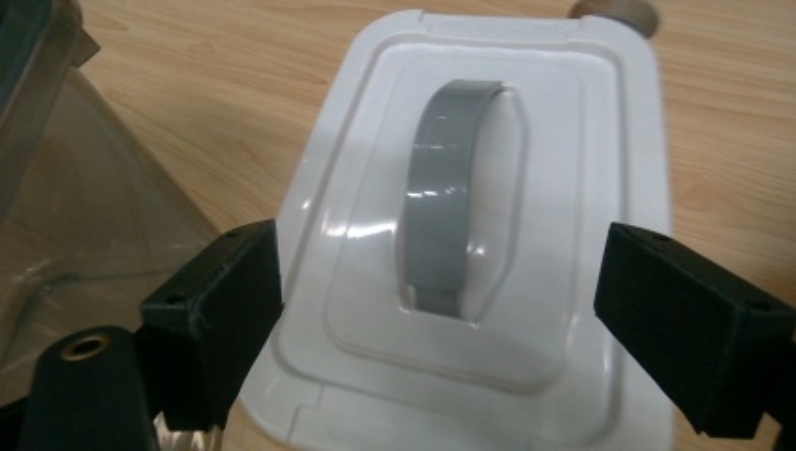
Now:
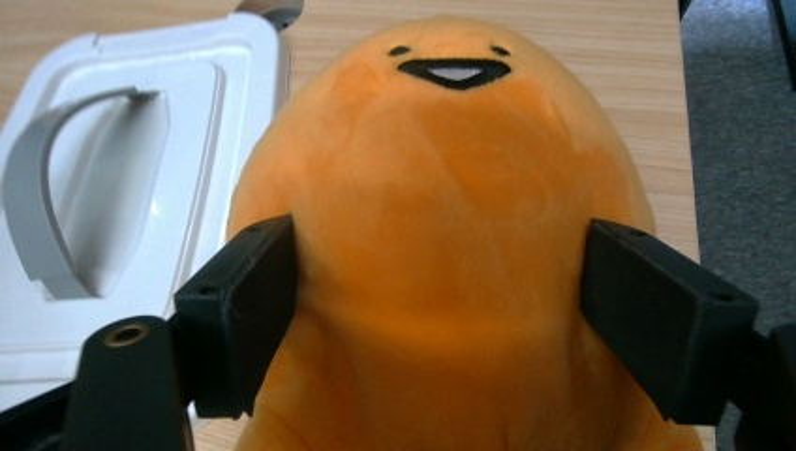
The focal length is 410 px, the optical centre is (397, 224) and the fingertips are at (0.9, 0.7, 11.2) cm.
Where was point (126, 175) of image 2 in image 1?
[481, 184]
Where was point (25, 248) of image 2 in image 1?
[415, 251]
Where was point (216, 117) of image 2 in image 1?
[582, 132]
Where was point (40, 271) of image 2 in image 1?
[419, 278]
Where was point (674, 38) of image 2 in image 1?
out of view
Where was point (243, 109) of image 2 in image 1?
[615, 131]
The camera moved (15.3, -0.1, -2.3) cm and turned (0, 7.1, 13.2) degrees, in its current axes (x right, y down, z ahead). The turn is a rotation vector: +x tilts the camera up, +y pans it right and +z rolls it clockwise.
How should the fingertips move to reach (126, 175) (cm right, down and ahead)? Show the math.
Same point in image 1: (481, 184)
Lens distortion: small
Without the rotation = (481, 184) rotated by (0, -7.1, -13.2) degrees = (418, 173)
Disparity in x = 418 - 126 = 292 px
Pixels from centre = 418 - 397 = 21 px
Depth = (focal length * move right - pixels from centre * move ahead) / disparity = (410 * 15.3 - 21 * (-2.3)) / 292 = (6273 - (-48.3)) / 292 = 6321.3 / 292 = 21.6 cm
Right of the camera = (x - centre x) * depth / focal length = (126 - 397) * 21.6 / 410 = -14.3 cm
Down from the camera = (y - centre y) * depth / focal length = (175 - 224) * 21.6 / 410 = -2.6 cm
From the fingertips = (right, down, depth) - fingertips = (-14.3, -2.6, 21.6) - (0.9, 0.7, 11.2) = (-15.2, -3.3, 10.4) cm
Between the fingers? no
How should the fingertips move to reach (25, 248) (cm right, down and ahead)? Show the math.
Same point in image 1: (415, 251)
Lens distortion: small
Without the rotation = (415, 251) rotated by (0, -7.1, -13.2) degrees = (370, 252)
Disparity in x = 370 - 25 = 345 px
Pixels from centre = 370 - 397 = -27 px
Depth = (focal length * move right - pixels from centre * move ahead) / disparity = (410 * 15.3 - (-27) * (-2.3)) / 345 = (6273 - 62.1) / 345 = 6210.9 / 345 = 18.0 cm
Right of the camera: about -16.5 cm
Down from the camera: about 1.1 cm
From the fingertips = (right, down, depth) - fingertips = (-16.5, 1.1, 18.0) - (0.9, 0.7, 11.2) = (-17.4, 0.4, 6.8) cm
Between the fingers? no
